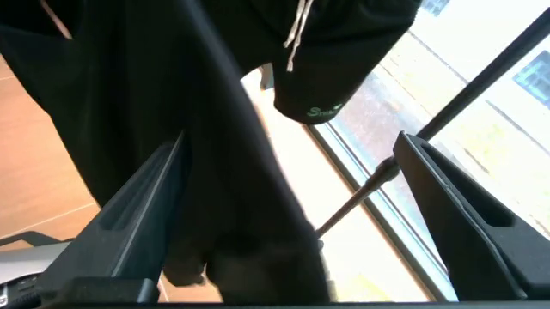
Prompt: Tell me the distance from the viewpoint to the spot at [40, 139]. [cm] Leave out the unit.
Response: 110.4

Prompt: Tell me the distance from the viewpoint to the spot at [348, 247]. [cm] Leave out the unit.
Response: 126.9

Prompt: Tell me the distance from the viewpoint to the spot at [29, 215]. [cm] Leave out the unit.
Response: 96.3

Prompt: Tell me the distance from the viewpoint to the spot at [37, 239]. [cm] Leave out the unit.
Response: 79.1

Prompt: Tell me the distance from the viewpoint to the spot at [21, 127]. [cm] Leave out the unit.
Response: 111.3

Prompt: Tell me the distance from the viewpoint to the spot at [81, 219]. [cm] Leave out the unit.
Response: 99.8

